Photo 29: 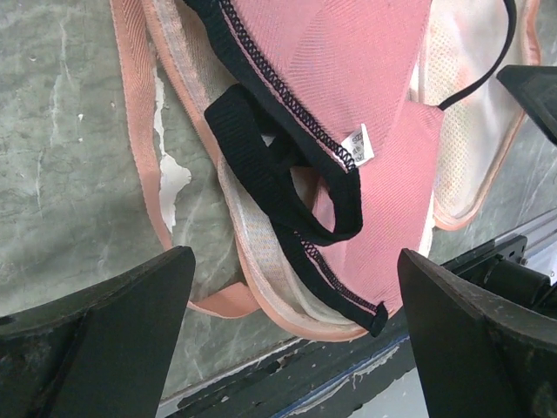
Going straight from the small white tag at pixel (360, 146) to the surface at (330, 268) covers 0.072 meters.
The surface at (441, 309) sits 0.096 meters from the camera.
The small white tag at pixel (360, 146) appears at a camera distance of 0.170 meters.
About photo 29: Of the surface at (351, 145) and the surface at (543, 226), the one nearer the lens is the surface at (351, 145).
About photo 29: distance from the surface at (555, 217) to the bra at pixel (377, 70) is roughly 0.540 meters
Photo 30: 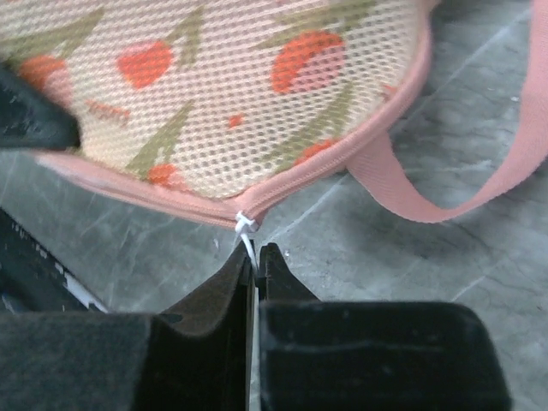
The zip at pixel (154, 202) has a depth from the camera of 0.141 meters.
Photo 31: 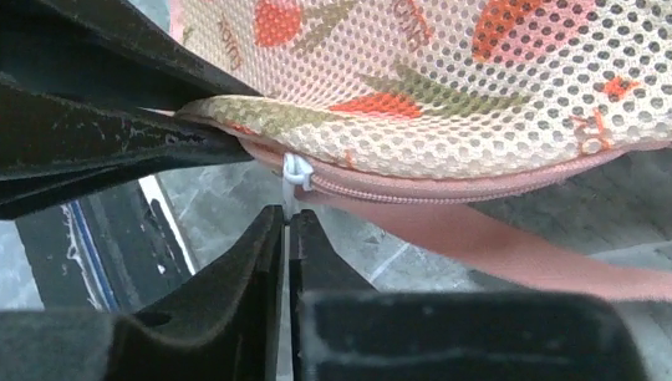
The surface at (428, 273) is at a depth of 0.189 meters.
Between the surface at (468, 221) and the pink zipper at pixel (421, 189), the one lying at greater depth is the surface at (468, 221).
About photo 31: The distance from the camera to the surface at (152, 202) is 0.261 meters.
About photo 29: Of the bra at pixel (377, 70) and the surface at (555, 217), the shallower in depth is the bra at pixel (377, 70).
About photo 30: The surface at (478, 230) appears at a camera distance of 0.162 meters.
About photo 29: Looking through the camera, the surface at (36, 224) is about 0.161 meters away.
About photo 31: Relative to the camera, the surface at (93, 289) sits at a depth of 0.280 meters.
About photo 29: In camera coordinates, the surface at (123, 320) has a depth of 0.098 meters.
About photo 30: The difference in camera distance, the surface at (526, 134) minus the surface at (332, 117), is 0.023 meters.
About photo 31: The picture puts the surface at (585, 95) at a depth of 0.116 meters.
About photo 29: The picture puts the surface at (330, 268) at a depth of 0.207 meters.
